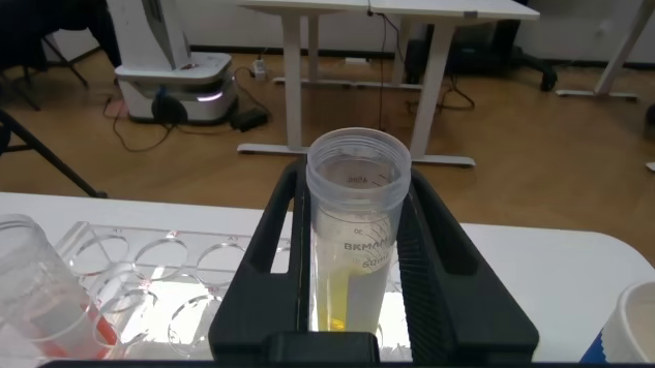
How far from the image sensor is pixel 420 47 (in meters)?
2.478

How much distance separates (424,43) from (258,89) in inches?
49.89

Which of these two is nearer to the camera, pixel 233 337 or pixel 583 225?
pixel 233 337

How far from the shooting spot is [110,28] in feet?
6.712

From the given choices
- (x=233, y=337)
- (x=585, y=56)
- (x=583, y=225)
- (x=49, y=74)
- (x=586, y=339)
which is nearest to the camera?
(x=233, y=337)

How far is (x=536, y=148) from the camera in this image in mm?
1813

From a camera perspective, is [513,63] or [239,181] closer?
[239,181]

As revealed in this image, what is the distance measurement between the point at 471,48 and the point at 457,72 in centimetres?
20.4

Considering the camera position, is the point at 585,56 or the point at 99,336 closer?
the point at 99,336

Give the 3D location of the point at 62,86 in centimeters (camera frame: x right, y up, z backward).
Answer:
(-184.7, 68.2, -231.3)

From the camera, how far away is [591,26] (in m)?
2.748

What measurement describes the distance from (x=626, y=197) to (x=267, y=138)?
5.683 feet

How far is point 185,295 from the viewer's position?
0.596ft

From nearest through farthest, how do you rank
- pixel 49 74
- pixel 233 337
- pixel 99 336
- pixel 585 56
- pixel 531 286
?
1. pixel 233 337
2. pixel 99 336
3. pixel 531 286
4. pixel 49 74
5. pixel 585 56

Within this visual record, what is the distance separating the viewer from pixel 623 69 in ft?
9.468

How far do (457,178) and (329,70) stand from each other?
5.018 ft

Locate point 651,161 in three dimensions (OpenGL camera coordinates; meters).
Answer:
(1.683, 0.115, -1.741)

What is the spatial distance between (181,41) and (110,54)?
2.119 ft

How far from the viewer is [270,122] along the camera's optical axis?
1974mm

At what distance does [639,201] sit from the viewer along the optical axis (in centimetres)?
148.6

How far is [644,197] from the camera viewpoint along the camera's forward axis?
59.31 inches

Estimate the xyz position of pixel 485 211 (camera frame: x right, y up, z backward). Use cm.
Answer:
(66.3, -11.5, -140.5)

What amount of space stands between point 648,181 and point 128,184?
7.970ft
